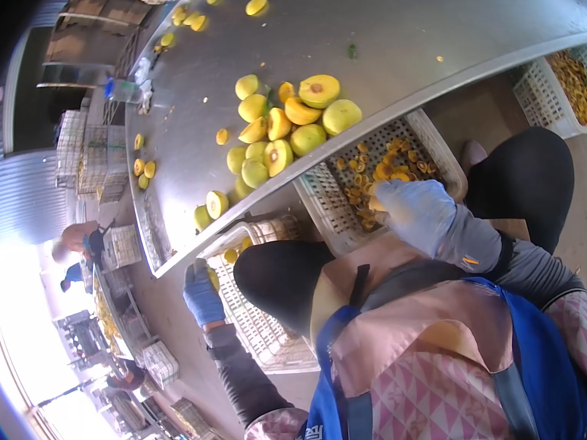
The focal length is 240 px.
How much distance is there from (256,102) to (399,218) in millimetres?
372

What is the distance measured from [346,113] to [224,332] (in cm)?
44.3

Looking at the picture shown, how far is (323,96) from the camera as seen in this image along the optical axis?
14.18 inches

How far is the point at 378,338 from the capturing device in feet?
0.68

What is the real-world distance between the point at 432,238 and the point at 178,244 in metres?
0.71

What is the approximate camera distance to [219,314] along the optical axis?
40.9cm

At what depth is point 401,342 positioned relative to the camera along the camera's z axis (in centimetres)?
17.5

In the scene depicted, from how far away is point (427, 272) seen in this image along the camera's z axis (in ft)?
1.19

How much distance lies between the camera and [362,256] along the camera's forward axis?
48.1 cm

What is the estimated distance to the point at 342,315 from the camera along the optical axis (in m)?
0.32

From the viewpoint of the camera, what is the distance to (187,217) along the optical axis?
0.67 metres

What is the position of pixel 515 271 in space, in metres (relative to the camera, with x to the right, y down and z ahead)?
(0.264, 0.063, 0.186)

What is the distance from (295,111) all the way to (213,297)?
14.33 inches

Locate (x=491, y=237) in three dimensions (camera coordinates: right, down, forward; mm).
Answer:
(237, 21, 212)

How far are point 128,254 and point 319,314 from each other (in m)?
2.17

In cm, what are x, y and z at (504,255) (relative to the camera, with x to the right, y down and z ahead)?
(25.2, 4.3, 20.0)

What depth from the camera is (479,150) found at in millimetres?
514

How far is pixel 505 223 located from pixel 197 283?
1.707 feet
